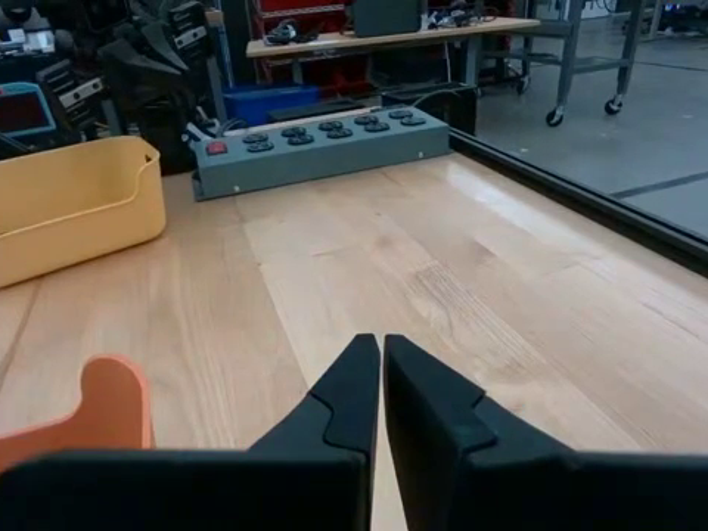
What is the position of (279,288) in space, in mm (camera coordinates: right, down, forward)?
(-60, 18, 384)

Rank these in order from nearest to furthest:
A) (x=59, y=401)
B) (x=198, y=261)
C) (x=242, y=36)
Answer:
(x=59, y=401), (x=198, y=261), (x=242, y=36)

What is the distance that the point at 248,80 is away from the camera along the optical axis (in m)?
3.062

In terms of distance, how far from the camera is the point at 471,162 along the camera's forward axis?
60.0 centimetres

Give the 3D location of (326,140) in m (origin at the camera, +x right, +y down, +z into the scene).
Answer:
(-0.034, -0.152, 0.589)

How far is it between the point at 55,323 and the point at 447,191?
1.298ft

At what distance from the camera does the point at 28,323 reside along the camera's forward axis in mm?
362

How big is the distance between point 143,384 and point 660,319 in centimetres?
31.6

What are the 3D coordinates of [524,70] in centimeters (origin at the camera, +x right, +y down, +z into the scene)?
(138.6, -159.5, 396.3)

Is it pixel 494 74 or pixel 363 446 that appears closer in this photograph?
pixel 363 446

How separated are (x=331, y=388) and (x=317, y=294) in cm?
29.9

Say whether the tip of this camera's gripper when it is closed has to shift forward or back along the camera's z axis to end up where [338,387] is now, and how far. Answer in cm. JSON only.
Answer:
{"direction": "back", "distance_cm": 3.2}

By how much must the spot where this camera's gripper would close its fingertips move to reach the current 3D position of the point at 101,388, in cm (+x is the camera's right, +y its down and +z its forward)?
(-11.6, 3.4, 9.3)

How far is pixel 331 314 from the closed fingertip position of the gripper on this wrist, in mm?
242

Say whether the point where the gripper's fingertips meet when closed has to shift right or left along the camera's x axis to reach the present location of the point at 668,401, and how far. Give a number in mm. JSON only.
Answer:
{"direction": "right", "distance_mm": 163}

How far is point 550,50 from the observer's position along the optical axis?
393.4 cm

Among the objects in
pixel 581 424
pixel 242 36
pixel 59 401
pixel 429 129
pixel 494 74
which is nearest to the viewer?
pixel 581 424

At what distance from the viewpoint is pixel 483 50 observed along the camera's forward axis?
153.27 inches

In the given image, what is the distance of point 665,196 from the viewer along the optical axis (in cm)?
238.6

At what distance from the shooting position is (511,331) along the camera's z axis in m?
0.321

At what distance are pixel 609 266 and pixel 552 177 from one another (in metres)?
0.150

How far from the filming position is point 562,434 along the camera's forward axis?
24.8 centimetres

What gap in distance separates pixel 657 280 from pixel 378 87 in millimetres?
3418

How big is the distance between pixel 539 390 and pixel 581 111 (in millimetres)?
3960

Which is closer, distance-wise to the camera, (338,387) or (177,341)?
(338,387)

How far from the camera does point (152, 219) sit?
46.0cm

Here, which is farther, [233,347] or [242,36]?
[242,36]
